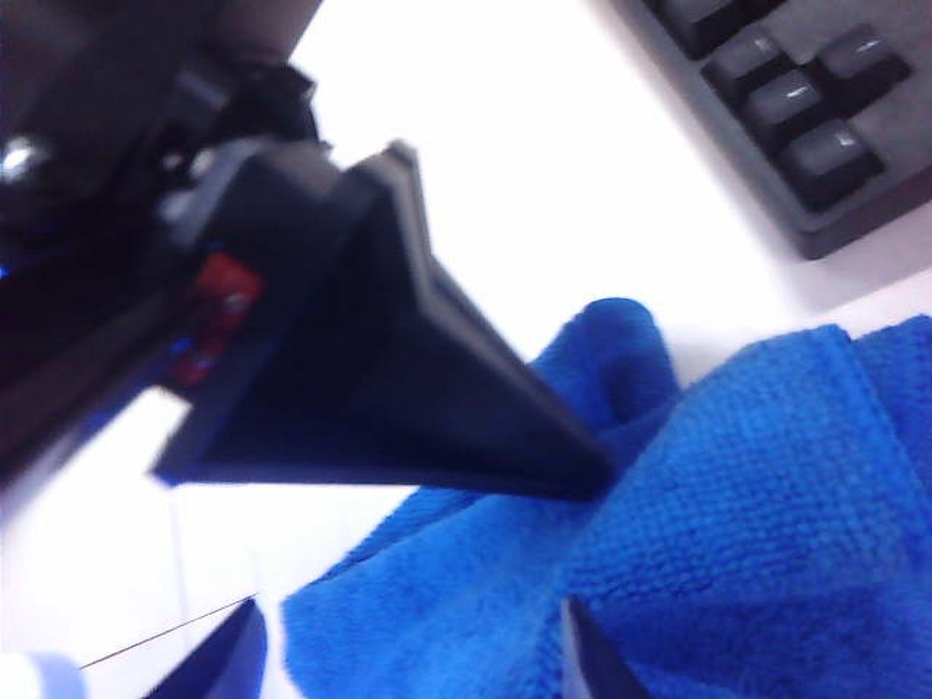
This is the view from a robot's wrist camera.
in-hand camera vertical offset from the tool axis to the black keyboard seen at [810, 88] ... up: 5 cm
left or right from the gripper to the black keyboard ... right
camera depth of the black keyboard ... 17 cm
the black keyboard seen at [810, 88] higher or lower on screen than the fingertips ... higher
